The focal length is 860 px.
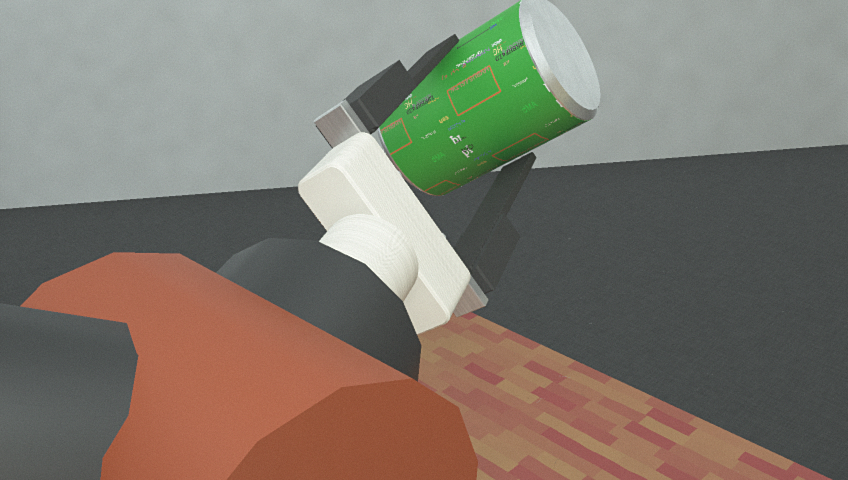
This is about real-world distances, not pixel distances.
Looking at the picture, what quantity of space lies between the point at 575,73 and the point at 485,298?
0.469 feet

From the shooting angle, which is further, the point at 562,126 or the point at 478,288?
the point at 562,126

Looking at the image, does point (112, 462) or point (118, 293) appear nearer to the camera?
point (112, 462)

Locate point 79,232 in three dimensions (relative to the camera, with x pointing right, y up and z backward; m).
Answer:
(-1.045, 0.023, -2.619)

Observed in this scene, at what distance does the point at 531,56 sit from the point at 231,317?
252 mm

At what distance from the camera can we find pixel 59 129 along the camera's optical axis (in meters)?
2.71

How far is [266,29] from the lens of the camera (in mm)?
2543

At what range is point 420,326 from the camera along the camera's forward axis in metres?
0.37

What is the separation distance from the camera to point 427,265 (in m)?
0.36

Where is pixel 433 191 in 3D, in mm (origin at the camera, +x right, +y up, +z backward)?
(6, 28, -502)

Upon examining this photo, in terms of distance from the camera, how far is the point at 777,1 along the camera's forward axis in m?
2.45

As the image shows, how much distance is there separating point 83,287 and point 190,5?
2438 millimetres

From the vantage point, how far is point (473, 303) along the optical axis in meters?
0.39

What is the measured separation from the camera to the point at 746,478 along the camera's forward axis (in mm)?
470

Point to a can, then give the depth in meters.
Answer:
(493, 99), 0.449 meters

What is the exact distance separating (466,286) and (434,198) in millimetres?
2209

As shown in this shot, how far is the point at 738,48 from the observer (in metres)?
2.52

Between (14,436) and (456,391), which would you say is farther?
(456,391)
